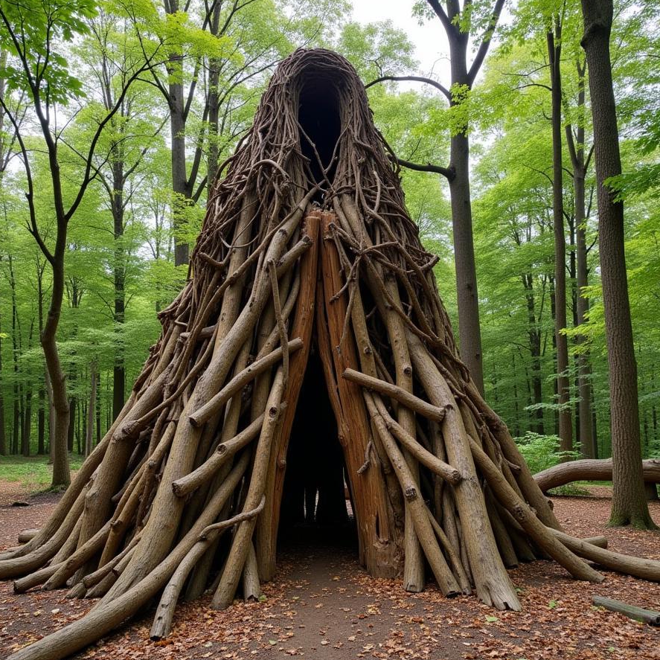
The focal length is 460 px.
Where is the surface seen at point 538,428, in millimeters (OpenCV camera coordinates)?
(10078, 4740, 22382)

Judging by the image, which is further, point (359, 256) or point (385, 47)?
point (385, 47)

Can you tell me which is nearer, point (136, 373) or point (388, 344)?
point (388, 344)

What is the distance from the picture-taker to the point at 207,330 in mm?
4827

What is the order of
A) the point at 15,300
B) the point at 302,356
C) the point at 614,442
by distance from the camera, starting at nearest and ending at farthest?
the point at 302,356
the point at 614,442
the point at 15,300

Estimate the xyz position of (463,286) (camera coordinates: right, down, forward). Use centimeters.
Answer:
(257, -85, 886)

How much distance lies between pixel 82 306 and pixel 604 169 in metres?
17.9

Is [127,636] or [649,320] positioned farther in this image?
[649,320]

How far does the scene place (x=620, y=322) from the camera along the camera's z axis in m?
6.34

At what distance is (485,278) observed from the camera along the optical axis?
59.5 feet

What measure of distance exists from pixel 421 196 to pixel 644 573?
15.6 m

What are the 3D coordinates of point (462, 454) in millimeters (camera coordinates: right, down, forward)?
(1142, 1069, 3989)

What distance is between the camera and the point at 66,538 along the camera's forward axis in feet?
15.5

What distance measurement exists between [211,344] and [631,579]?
4392 mm

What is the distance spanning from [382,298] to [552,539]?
8.86 feet

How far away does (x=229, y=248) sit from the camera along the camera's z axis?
5.12m

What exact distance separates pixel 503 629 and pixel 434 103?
1501 cm

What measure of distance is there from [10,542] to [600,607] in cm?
710

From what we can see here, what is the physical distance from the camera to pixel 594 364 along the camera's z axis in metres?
15.5

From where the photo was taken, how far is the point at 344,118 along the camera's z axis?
5.90 meters

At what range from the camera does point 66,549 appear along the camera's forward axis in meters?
4.46

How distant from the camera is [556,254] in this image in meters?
11.7

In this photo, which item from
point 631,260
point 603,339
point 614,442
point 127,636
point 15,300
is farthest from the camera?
point 15,300
